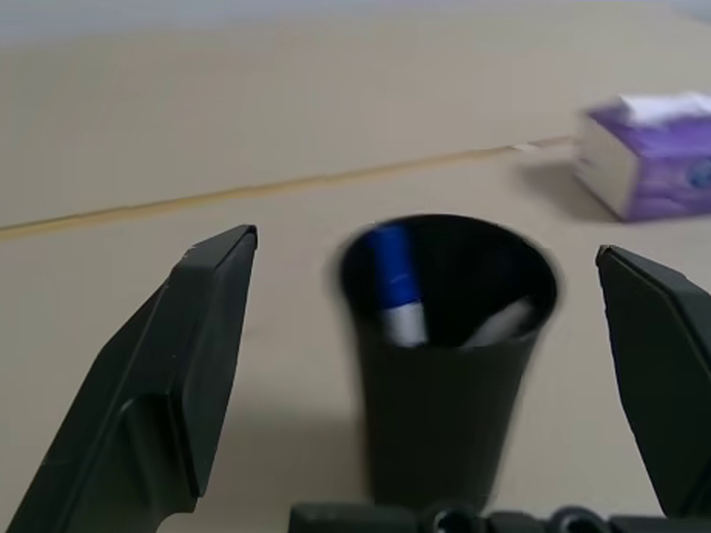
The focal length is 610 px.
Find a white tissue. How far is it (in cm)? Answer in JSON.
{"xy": [643, 108], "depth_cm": 46.7}
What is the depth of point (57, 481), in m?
0.067
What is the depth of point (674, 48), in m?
0.908
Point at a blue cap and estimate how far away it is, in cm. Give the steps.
Position in the image: (390, 242)
Edge pixels: (386, 227), (402, 306)
Apparent size = sqrt((402 - 386)^2 + (306 - 227)^2) = 81 px
Real size: about 3.2 cm
Depth = focal length * real size / apparent size = 610 * 3.2 / 81 = 24.1 cm
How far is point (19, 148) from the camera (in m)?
0.594
